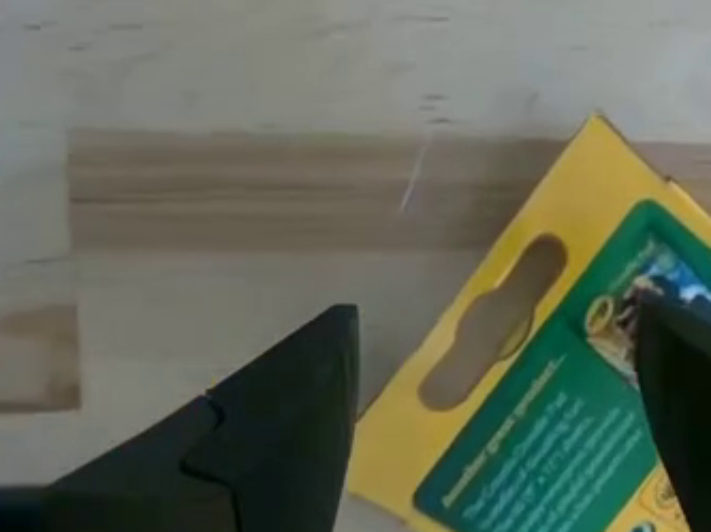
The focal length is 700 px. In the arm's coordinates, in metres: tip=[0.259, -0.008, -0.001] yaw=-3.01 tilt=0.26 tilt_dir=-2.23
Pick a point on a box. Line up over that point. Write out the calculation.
Box: pixel (519, 473)
Where the gripper would land: (513, 341)
Offset right in the picture: about 0.001 m
Offset up in the picture: about -0.023 m
Picture right, in the arm's axes = (cos(yaw), sin(yaw)) = (cos(-3.01), sin(-3.01)) = (-0.991, -0.131)
Picture up, in the arm's axes = (-sin(yaw), cos(yaw)) = (0.131, -0.991)
Move = offset right * picture right + offset up * picture up = 0.001 * (-0.991, -0.131) + (-0.023) * (0.131, -0.991) = (-0.004, 0.023) m
Target = tip + move = (0.259, -0.008) + (-0.004, 0.023) = (0.255, 0.015) m
Length of the move = sqrt((-0.004)^2 + 0.023^2) = 0.023 m
Already lined up (within 0.02 m)? 0.023 >= 0.02, so no
